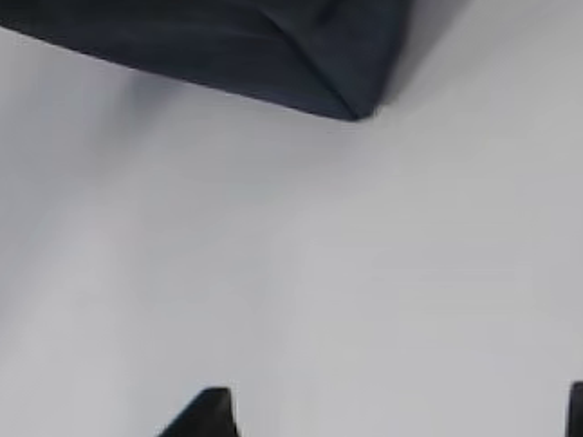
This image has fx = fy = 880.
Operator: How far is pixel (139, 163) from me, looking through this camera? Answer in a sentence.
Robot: From the viewpoint of this photo, pixel (139, 163) is 33.7 centimeters away.
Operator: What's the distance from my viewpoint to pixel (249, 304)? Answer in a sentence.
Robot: Relative to the camera, pixel (249, 304) sits at a depth of 32.0 centimeters.
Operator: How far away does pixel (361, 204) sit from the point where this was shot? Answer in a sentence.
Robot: Pixel (361, 204) has a depth from the camera of 30.0 centimeters.
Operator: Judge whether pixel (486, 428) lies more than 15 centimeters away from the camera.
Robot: Yes
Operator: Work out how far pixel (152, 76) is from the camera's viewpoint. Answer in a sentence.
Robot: In this image, the depth of pixel (152, 76) is roughly 33.4 centimeters.
